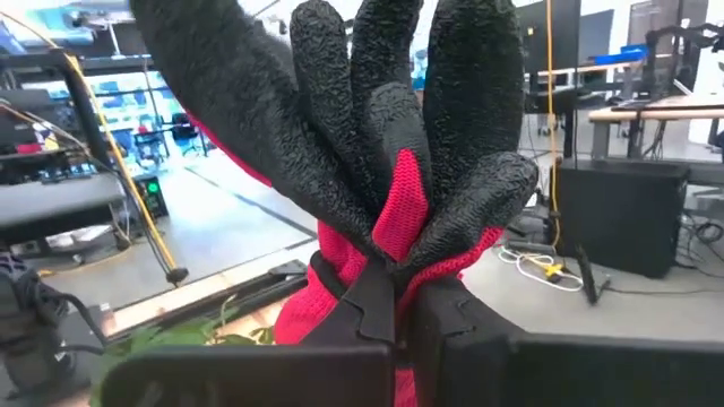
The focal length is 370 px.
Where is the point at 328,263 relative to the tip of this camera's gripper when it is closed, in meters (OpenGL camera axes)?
(-0.020, 0.000, -0.011)

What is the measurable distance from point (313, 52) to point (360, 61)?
13mm

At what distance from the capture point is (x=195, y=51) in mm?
99

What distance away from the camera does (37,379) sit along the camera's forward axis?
0.433m

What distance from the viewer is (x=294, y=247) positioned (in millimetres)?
2908

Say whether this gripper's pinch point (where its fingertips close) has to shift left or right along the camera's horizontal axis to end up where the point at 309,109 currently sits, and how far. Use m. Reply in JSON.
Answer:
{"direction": "left", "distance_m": 0.025}

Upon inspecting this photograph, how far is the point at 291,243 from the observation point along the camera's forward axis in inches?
117.88

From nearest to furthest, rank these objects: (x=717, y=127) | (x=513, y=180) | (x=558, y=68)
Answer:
(x=513, y=180) → (x=558, y=68) → (x=717, y=127)

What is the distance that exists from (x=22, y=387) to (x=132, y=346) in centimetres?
24.7

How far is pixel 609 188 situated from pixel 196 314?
2.107m

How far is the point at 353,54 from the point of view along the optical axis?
0.346 ft

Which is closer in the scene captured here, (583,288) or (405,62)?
(405,62)

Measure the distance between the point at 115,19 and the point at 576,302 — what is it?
657.7 cm

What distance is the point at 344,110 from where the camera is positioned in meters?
0.103

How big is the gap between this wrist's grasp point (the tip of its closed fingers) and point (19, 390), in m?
0.558

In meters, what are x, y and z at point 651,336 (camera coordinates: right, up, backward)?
(1.244, -0.555, -1.544)

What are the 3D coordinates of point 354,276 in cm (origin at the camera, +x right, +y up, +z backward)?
(-0.1, -2.1, -11.0)

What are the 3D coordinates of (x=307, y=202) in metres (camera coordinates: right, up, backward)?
(-0.015, 0.001, -0.105)

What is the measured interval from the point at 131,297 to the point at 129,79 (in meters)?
3.971

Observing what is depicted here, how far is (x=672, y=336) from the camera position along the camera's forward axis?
5.020 ft

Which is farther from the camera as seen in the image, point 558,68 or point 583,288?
point 558,68

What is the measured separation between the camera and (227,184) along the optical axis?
5154mm

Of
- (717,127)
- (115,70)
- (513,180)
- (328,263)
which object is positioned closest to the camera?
(513,180)

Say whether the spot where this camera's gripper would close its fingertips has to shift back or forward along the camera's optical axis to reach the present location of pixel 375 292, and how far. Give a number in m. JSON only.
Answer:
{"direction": "back", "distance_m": 0.032}

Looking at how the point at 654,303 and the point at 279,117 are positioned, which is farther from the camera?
the point at 654,303

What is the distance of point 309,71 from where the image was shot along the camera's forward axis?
0.336 ft

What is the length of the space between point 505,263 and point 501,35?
236.9cm
